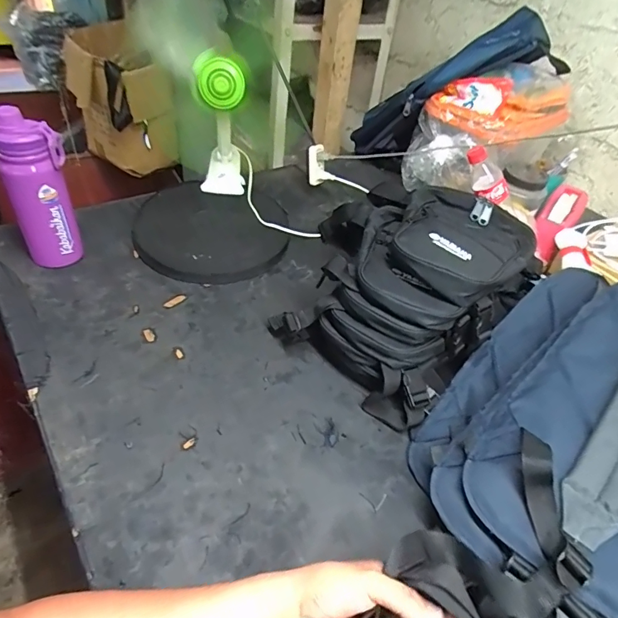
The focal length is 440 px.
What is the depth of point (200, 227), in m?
0.782
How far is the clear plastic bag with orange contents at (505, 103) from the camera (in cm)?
90.1
